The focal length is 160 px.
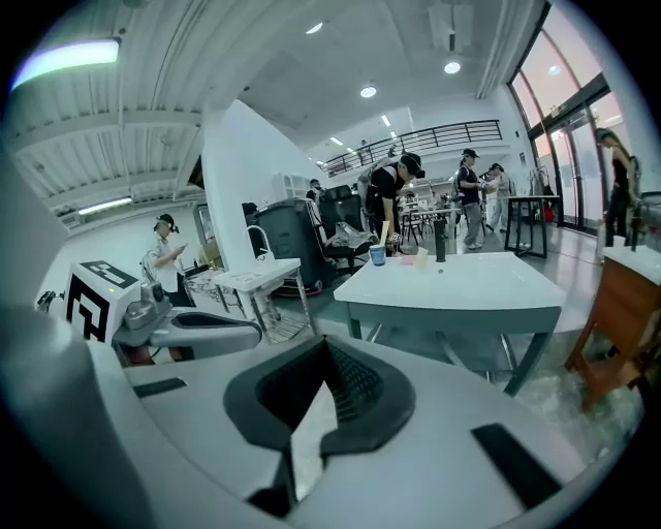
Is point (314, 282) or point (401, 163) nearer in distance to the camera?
point (401, 163)

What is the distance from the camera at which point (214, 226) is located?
6.569 feet

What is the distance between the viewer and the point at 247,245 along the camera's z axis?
4.931 ft

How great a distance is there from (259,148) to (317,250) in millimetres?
2641

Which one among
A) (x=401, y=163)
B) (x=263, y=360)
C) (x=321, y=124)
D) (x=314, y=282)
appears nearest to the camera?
(x=263, y=360)

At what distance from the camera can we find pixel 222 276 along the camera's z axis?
119.3 cm

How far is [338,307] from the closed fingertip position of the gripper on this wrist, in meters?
1.277

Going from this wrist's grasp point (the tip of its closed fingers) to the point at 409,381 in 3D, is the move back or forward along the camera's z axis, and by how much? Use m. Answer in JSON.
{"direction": "back", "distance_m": 0.051}

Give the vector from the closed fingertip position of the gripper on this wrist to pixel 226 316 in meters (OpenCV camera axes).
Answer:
(-0.111, 0.011, 0.050)

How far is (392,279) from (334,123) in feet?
22.761

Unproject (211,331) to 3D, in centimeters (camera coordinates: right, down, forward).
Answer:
(-11.3, 6.7, 12.2)

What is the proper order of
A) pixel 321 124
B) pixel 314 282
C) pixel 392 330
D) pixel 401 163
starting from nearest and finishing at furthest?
pixel 392 330 → pixel 401 163 → pixel 314 282 → pixel 321 124

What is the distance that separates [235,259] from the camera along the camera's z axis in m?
1.410

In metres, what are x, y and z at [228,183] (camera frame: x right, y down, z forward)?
(-1.013, -0.787, 1.322)

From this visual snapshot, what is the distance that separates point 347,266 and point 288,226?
94.9cm

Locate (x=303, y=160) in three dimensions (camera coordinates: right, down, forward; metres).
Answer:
(-0.663, -2.552, 3.535)

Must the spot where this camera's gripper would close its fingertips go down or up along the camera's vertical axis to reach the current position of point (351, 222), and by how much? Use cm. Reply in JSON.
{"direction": "up", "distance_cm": 50.9}

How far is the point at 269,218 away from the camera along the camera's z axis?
1.541 metres

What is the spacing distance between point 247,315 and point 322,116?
671.1cm

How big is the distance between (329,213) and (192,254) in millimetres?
3032

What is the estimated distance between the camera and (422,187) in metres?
4.846

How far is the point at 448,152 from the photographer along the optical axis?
12.549ft

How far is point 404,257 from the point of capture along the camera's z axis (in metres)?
0.718

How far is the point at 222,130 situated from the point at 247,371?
7.071 ft

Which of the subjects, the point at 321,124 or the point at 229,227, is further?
the point at 321,124

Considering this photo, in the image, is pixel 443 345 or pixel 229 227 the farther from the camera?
pixel 229 227

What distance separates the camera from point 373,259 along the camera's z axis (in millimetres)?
723
